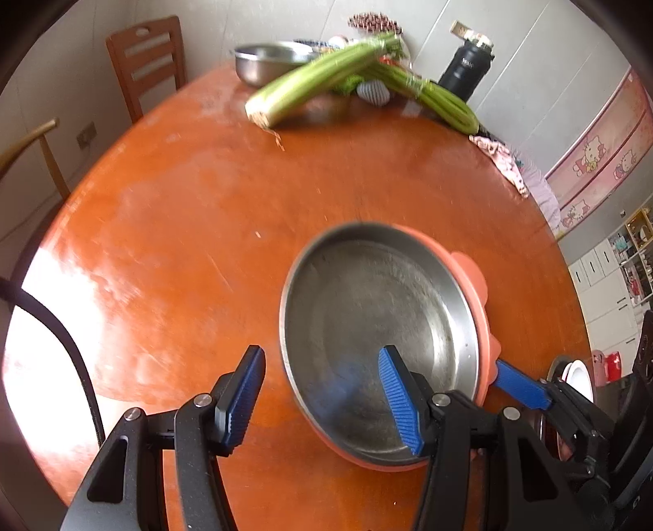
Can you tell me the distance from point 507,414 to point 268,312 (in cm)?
14.0

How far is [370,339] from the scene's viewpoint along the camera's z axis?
14.1 centimetres

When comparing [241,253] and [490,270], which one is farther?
[490,270]

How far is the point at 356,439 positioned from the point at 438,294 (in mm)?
105

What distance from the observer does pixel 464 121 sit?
47.8 centimetres

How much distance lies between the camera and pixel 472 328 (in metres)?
0.141

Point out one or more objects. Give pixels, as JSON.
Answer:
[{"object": "steel bowl", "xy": [261, 64]}]

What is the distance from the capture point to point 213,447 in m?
0.058

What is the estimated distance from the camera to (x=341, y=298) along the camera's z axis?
0.475ft

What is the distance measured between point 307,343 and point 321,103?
0.375m

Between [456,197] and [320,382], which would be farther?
[456,197]

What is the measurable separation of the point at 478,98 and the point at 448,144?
849mm

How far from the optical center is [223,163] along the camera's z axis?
217 mm

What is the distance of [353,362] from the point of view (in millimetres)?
133

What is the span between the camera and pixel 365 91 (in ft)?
1.280

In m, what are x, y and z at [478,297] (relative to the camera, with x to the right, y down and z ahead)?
(0.102, 0.019, 0.145)

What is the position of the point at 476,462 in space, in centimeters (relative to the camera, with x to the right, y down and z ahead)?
(12.3, 15.5, 13.0)
